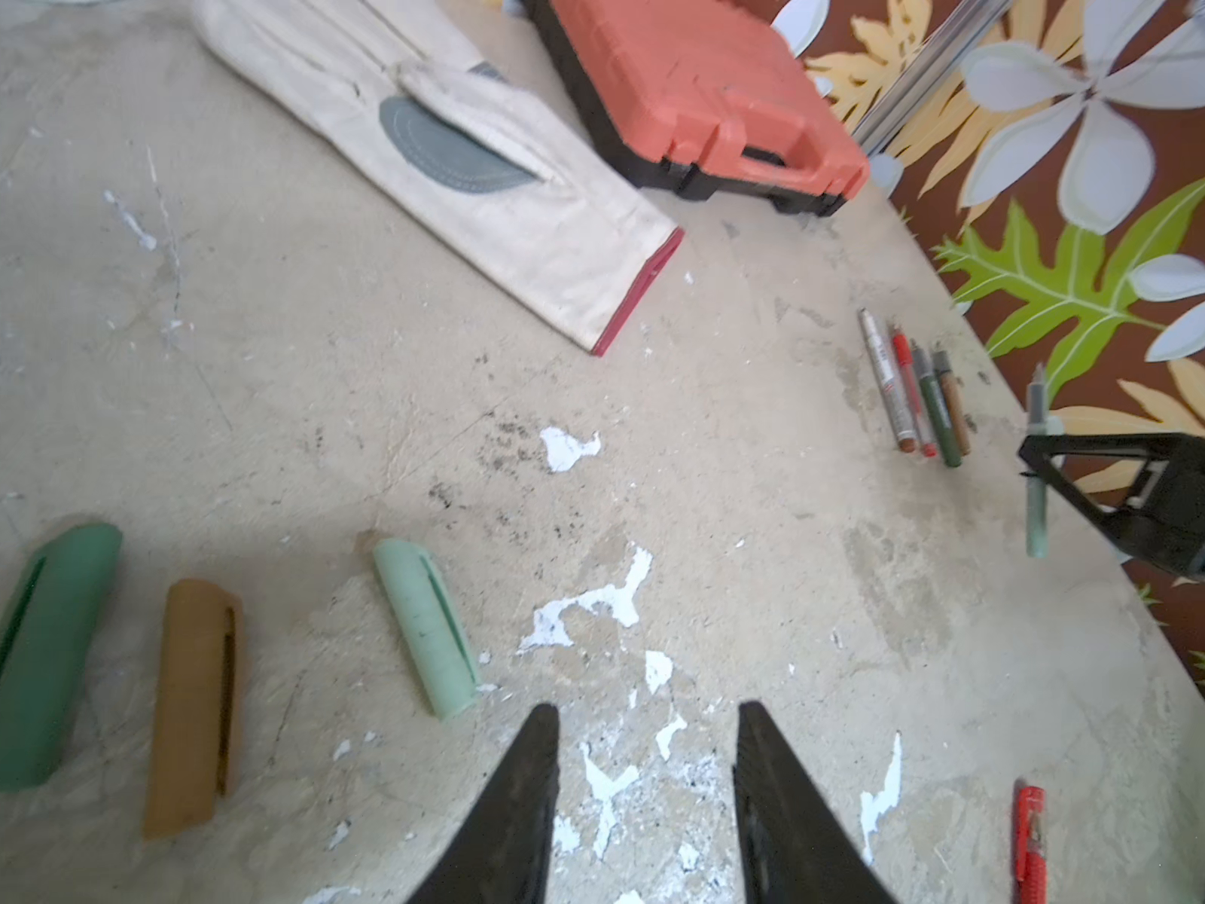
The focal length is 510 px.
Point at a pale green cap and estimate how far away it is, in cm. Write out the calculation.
Position in the image: (426, 626)
Opposite edges: (394, 538), (462, 711)
Apparent size = sqrt((462 - 394)**2 + (711 - 538)**2) = 186 px
Real size ~ 5.7 cm
Depth = focal length * real size / apparent size = 510 * 5.7 / 186 = 15.6 cm
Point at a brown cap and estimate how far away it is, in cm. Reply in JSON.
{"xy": [194, 705], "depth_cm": 13.0}
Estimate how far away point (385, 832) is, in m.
0.14
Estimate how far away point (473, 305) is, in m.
0.24
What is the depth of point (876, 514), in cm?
33.0
